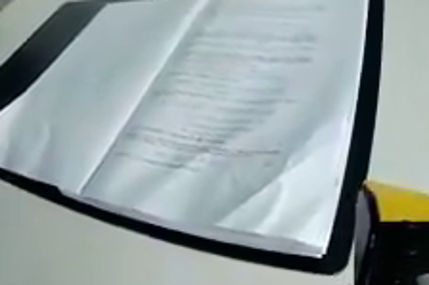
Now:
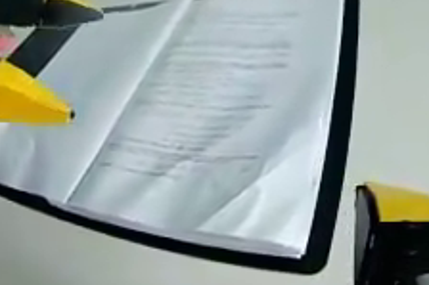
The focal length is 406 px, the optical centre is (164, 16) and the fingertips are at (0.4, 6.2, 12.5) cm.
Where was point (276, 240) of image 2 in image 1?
[298, 238]
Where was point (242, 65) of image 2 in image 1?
[265, 59]
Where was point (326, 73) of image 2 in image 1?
[350, 69]
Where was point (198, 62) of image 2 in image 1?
[220, 53]
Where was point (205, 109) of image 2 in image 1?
[227, 102]
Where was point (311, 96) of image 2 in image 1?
[335, 92]
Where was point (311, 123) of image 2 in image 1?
[335, 119]
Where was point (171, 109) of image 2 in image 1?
[191, 100]
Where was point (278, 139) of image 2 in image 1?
[302, 134]
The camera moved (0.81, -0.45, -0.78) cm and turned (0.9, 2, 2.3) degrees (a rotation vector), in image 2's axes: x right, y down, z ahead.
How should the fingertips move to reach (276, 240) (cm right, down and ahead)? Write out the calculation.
In image 1: (298, 238)
Lens distortion: too large to triangulate
Estimated depth: about 20.4 cm
Right of the camera: about 6.5 cm
Down from the camera: about 13.1 cm
From the fingertips = (right, down, depth) - fingertips = (6.5, 13.1, 20.4) - (0.4, 6.2, 12.5) = (6.1, 6.9, 7.9) cm
Is that point where the fingertips would close? no
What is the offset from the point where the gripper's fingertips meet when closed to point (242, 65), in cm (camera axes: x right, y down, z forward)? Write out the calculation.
In image 1: (265, 59)
Lens distortion: too large to triangulate
Estimated depth: about 35.7 cm
Right of the camera: about 7.0 cm
Down from the camera: about 4.4 cm
From the fingertips = (right, down, depth) - fingertips = (7.0, 4.4, 35.7) - (0.4, 6.2, 12.5) = (6.6, -1.8, 23.2) cm
Is that point where the fingertips would close? no
